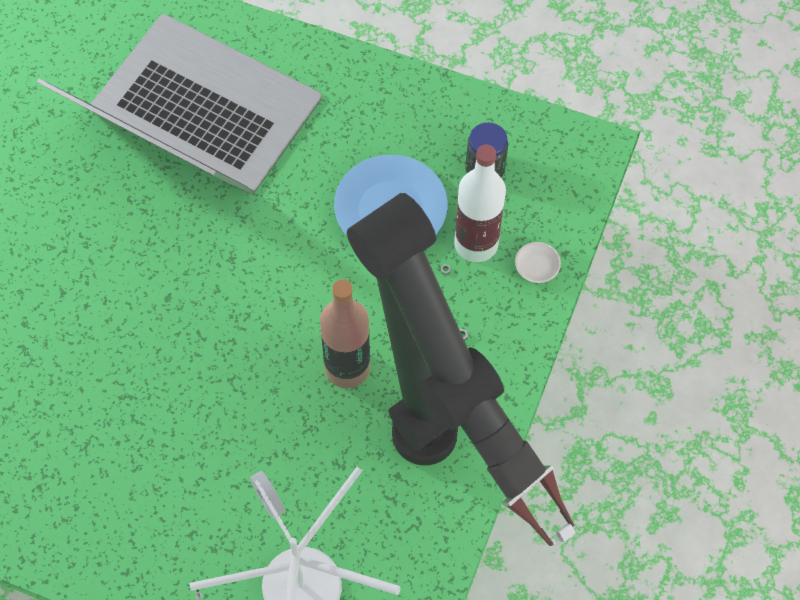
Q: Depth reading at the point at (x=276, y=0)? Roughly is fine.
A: 372 cm
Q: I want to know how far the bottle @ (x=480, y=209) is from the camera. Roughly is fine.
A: 247 cm
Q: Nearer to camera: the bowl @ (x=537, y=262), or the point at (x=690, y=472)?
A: The bowl @ (x=537, y=262)
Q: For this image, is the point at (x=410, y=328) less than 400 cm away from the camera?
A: Yep
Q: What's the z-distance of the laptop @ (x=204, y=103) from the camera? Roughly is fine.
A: 276 cm
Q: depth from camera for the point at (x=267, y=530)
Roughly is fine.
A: 243 cm
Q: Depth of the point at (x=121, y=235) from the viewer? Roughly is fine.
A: 266 cm
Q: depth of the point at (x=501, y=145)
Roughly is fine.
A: 262 cm
